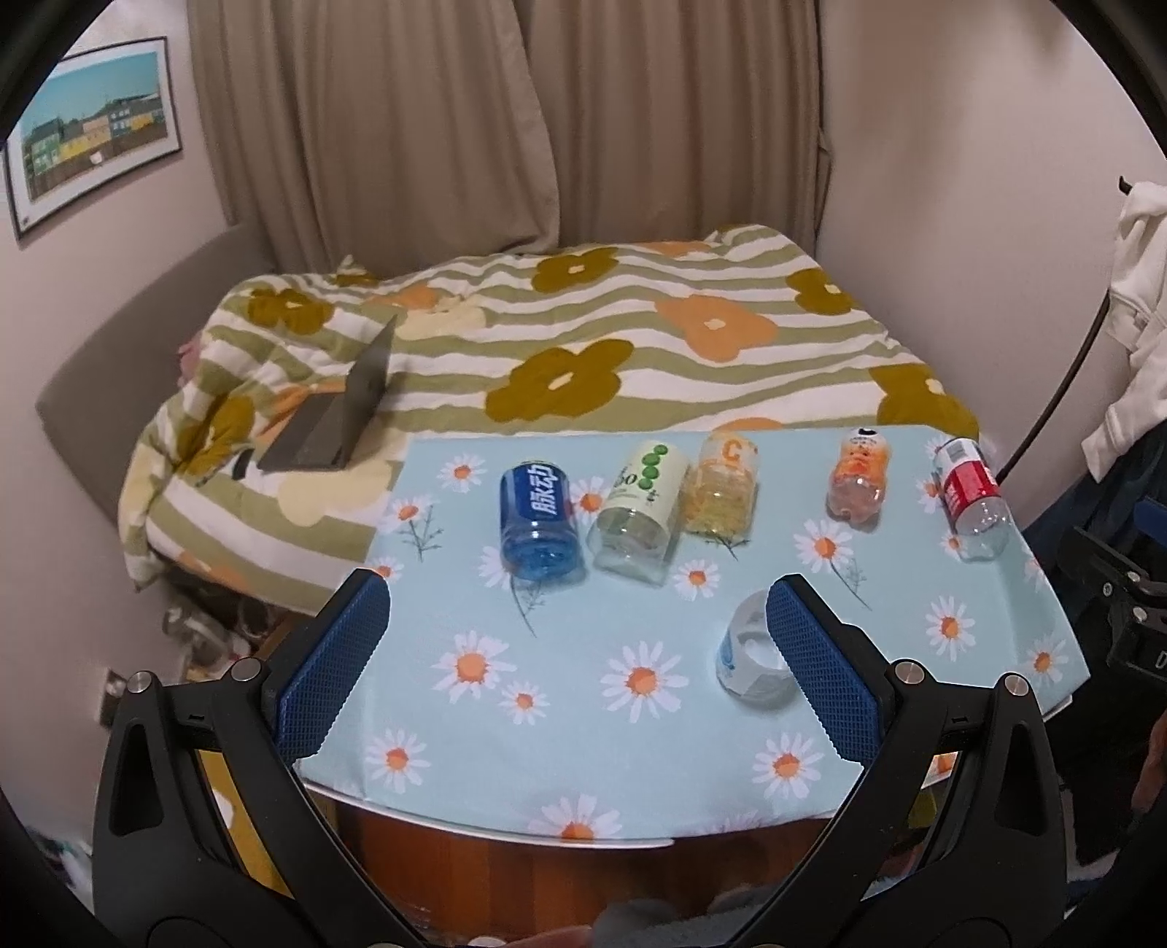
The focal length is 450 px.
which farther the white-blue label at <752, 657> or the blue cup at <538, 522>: the blue cup
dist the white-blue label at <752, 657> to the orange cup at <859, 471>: 21.5 cm
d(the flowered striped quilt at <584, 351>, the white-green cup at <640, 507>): 64.0 cm
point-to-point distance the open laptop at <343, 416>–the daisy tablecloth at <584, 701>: 63.6 cm
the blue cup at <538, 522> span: 11.1 cm
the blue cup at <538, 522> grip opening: 6.0 cm
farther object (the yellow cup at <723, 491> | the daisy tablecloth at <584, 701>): the yellow cup
